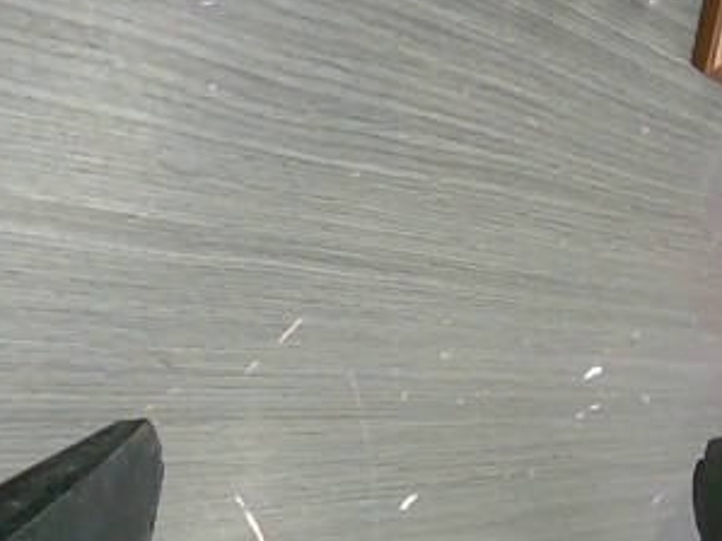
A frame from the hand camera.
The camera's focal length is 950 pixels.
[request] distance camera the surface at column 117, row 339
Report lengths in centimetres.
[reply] 27.7 cm.
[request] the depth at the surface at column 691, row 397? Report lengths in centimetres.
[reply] 51.7 cm.
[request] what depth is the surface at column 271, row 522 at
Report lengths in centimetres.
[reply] 36.8 cm.
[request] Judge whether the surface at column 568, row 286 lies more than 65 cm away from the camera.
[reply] Nope.
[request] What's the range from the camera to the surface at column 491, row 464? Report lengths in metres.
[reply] 0.436 m.
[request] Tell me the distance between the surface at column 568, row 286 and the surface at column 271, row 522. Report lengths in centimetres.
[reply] 15.2 cm.
